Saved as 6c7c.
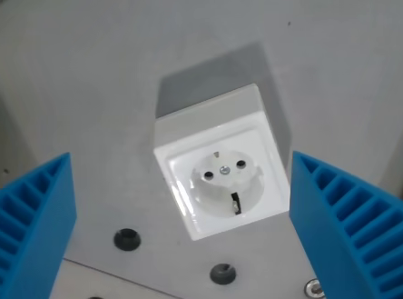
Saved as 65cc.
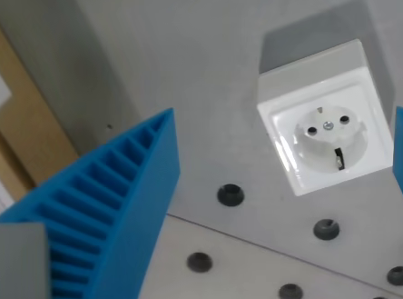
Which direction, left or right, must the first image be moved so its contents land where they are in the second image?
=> Right
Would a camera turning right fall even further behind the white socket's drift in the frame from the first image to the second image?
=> No
